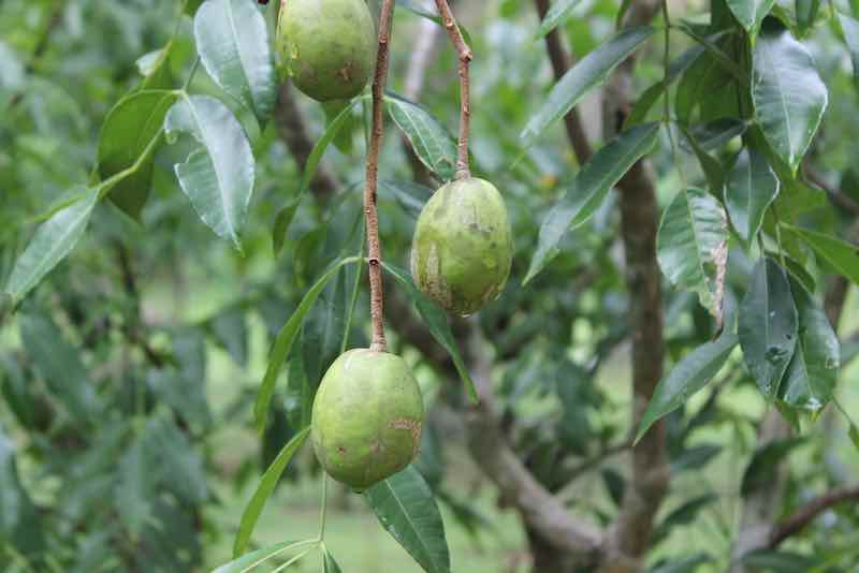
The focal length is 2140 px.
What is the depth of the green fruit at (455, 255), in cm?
105.3
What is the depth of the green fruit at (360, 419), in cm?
103.8
